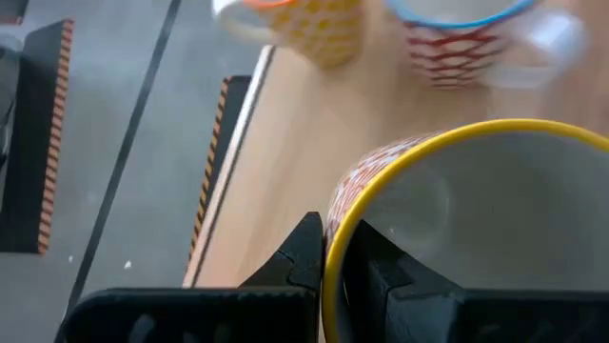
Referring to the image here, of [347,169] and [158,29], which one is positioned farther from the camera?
[158,29]

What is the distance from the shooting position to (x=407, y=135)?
254 mm

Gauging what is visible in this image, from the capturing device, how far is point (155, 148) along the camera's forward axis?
1.515 m

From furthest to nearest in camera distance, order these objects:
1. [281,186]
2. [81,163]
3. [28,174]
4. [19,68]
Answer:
[19,68], [28,174], [81,163], [281,186]

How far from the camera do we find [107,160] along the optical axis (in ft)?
5.371

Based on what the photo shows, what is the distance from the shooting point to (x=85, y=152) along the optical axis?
1713 millimetres

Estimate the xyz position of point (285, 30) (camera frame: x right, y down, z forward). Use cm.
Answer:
(-1.5, -10.6, 22.5)

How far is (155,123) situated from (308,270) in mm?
1680

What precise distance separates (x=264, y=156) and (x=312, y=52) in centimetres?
10.6

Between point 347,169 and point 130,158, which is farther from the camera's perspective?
point 130,158

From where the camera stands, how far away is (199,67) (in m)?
1.491

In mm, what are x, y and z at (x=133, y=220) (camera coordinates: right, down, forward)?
(-851, 226, 1509)

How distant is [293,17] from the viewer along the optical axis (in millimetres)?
208

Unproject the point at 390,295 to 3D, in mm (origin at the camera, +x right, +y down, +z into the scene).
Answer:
(16, 22, 57)

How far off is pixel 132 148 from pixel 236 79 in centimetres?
67.4

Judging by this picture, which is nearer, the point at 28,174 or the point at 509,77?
the point at 509,77

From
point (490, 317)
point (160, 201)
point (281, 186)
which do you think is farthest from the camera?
point (160, 201)

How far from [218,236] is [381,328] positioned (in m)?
0.267

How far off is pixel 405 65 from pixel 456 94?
5.0 centimetres

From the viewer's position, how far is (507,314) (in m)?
0.036

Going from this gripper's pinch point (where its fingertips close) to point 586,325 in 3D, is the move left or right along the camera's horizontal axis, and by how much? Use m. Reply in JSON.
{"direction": "right", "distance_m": 0.024}

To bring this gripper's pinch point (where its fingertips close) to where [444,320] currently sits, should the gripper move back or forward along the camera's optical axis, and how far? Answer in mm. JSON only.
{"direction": "back", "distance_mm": 71}

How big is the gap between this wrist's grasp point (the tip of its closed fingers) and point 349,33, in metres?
0.183

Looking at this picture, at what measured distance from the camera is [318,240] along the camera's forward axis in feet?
0.269

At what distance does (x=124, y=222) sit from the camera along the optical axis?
1530mm

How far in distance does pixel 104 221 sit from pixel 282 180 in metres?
1.673

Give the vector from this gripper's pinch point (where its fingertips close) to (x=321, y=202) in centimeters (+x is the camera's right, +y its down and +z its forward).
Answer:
(0.3, 0.5, 16.2)
